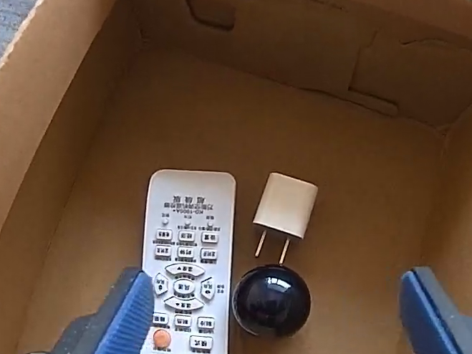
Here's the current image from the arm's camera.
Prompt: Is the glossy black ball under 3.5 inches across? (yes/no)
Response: yes

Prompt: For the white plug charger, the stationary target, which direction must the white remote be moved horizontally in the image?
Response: right

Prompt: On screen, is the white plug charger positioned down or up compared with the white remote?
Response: up

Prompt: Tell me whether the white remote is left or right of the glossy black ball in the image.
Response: left

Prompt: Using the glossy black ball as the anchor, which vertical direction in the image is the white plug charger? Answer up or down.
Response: up

